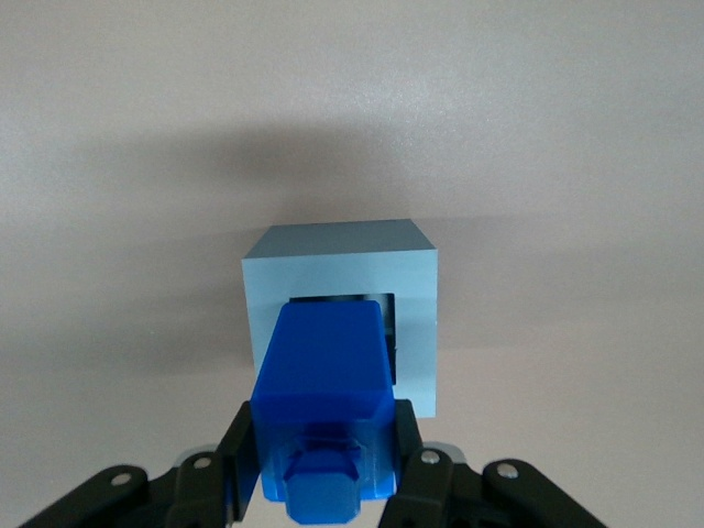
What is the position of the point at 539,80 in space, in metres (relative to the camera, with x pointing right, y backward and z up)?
(0.108, -0.249, 0.109)

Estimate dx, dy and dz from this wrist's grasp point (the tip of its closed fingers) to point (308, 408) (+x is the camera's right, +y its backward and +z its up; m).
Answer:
(-0.005, 0.025, 0.009)

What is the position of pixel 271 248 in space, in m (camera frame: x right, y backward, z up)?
(-0.043, -0.213, 0.008)

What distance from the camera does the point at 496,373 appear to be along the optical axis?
0.301 metres

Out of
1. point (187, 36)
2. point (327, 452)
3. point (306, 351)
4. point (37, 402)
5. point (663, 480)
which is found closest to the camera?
point (327, 452)

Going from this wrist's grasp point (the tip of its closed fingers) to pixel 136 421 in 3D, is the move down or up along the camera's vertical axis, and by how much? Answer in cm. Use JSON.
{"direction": "down", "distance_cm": 6.1}

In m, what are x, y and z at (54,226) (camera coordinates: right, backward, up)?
(-0.191, -0.265, 0.024)

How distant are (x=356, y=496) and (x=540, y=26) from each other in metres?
0.258

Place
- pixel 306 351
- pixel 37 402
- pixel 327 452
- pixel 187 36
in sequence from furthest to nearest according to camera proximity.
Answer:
1. pixel 37 402
2. pixel 187 36
3. pixel 306 351
4. pixel 327 452

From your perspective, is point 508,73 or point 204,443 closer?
point 508,73

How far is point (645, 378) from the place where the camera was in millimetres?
306

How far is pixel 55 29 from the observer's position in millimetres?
235

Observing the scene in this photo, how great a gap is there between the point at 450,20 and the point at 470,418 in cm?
26.5

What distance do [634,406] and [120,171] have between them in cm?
39.0

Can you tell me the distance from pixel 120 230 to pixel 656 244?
1.143ft

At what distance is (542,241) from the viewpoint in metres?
0.276

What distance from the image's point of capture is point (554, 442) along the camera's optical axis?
0.319 metres

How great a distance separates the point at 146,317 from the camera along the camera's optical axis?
0.930ft

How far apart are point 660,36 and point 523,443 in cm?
28.3

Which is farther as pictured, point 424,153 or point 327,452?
point 424,153

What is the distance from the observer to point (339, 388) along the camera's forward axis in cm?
13.3

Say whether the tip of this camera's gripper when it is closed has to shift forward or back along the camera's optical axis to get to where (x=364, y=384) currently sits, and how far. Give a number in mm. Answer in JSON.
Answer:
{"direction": "back", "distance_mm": 20}

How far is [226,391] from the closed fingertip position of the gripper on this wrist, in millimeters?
171

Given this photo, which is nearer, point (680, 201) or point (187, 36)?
point (187, 36)

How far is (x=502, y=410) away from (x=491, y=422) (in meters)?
0.013

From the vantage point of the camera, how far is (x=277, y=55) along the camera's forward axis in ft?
0.793

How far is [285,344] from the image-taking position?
0.523 ft
